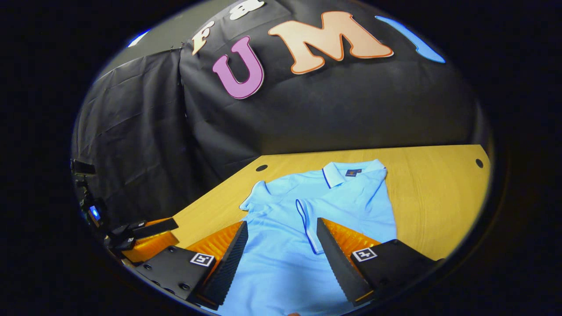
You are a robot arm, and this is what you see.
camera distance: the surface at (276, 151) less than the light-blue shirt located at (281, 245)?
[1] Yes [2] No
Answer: 2
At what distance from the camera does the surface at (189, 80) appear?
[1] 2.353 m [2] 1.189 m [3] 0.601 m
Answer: 3
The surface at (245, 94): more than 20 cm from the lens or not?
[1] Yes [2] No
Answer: 1
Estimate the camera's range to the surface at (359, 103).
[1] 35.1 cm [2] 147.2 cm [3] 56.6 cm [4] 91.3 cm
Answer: 1
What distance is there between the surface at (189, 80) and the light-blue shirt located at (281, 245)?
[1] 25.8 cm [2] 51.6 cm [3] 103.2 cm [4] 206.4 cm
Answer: 3
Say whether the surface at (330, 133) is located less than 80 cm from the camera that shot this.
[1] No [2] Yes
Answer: 2
